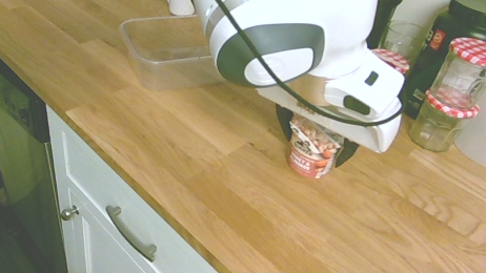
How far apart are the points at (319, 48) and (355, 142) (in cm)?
20.0
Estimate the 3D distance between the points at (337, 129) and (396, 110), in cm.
8.2
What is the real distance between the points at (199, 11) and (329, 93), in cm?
17.5
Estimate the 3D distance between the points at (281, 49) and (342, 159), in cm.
27.7
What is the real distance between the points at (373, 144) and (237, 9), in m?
0.254
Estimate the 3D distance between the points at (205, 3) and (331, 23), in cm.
13.2
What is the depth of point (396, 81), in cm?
46.6
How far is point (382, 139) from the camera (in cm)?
48.8
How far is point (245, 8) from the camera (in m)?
0.399
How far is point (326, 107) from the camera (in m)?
0.531
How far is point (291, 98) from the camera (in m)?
0.564
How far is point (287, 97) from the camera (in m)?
0.569
